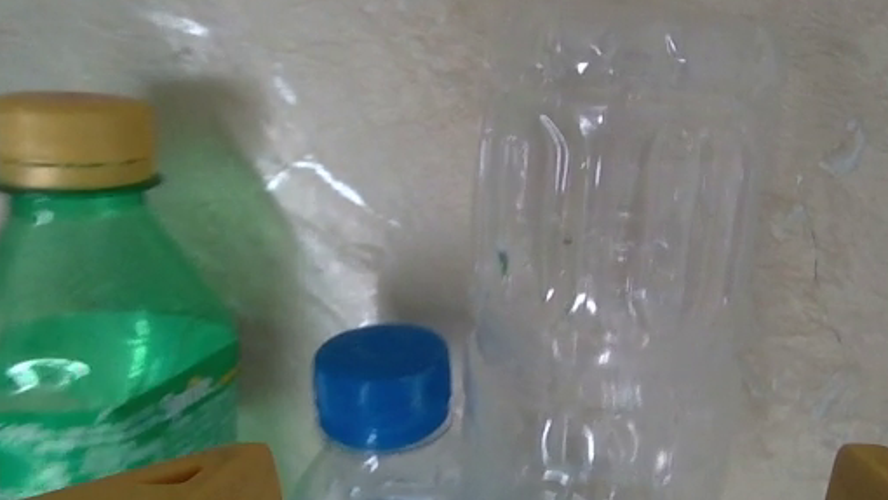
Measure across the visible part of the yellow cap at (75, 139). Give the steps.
Real size ≈ 2.0 cm
Edges: (75, 93), (75, 189)
Apparent size = 189 − 93 = 96 px
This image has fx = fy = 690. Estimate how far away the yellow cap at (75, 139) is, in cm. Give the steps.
Depth = focal length × real size ÷ apparent size = 690 × 2.0 ÷ 96 = 14.4 cm
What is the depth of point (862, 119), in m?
0.17
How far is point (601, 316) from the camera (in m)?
0.19
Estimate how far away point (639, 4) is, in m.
0.17
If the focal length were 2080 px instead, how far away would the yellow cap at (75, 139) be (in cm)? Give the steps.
Depth = focal length × real size ÷ apparent size = 2080 × 2.0 ÷ 96 = 43.3 cm
